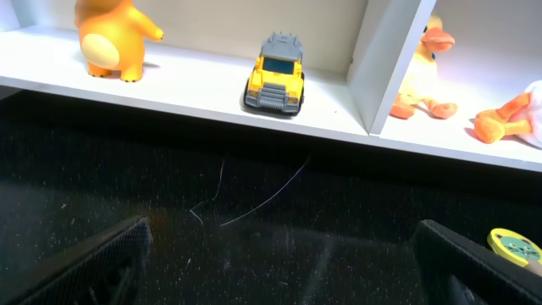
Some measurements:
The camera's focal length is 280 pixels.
Query: Suppose a coordinate system puts the yellow truck located at (x=275, y=84) at a lower x than the yellow plush duck located at (x=418, y=89). Toward which image side, right or left, does x increase?
Result: right
Query: Sliding the yellow plush duck located at (x=418, y=89) away from the yellow truck located at (x=275, y=84)? Push it left or right, as the camera sees it?
Result: right
Query: Turn the image upside down: which of the orange toy located at (x=113, y=25) or the yellow truck located at (x=275, y=84) would now appear higher?
Result: the yellow truck
Query: If the photo is rotated 90 degrees clockwise, which ends up farther right: the yellow truck located at (x=275, y=84) or the orange toy located at (x=113, y=25)?
Result: the orange toy
